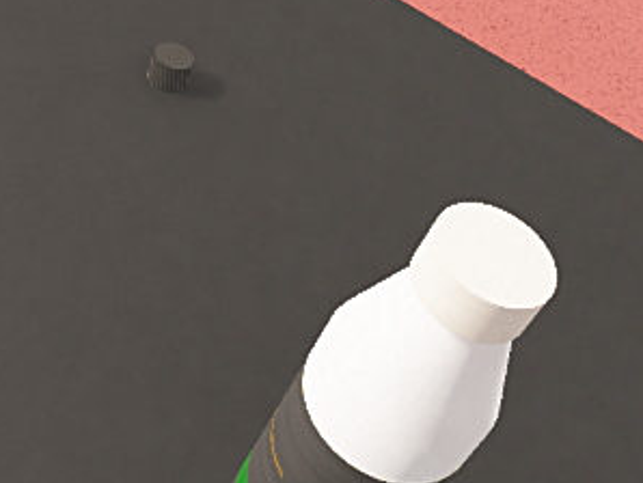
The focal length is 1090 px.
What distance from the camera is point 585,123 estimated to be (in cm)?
56.2

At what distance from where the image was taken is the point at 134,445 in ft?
1.136

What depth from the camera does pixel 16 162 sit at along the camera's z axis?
404mm

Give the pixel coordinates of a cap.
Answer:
(169,67)

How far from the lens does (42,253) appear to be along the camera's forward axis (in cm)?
38.2

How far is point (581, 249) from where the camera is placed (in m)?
0.492

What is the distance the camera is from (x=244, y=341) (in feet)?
1.274

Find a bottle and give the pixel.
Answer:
(376, 421)

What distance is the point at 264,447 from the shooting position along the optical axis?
294 millimetres
